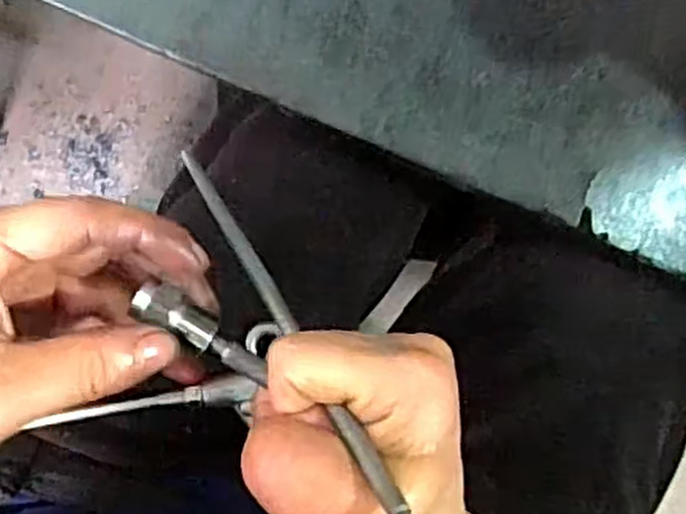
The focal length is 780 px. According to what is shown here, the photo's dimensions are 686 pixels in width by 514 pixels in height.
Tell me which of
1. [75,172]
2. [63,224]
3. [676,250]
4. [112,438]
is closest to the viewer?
[63,224]

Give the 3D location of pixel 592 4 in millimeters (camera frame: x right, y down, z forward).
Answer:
(99, -102, 328)

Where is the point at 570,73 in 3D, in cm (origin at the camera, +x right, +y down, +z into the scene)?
(9.0, -7.5, 32.8)

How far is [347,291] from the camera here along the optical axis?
0.418 m

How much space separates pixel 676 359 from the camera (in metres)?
0.397

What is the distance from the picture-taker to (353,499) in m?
0.222

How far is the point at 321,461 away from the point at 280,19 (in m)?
0.179

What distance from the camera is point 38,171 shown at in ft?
2.786

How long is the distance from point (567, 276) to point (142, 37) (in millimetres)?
220

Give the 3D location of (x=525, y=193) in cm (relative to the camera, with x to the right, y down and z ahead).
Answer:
(7.2, -2.6, 32.7)

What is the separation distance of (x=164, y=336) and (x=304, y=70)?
130 millimetres

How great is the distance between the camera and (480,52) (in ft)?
1.064

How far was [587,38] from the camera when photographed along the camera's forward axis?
0.328m

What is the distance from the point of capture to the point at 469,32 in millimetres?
323

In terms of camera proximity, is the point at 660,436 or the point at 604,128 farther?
the point at 660,436

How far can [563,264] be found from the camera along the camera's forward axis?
0.380 metres

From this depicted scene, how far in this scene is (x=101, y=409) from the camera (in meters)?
0.385

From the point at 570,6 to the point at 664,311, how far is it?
149 millimetres

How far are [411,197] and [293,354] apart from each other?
7.35 inches

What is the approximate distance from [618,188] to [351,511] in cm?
18.4

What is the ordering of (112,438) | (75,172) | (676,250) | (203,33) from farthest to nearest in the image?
(75,172), (112,438), (676,250), (203,33)

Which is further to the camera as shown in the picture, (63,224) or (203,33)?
(203,33)
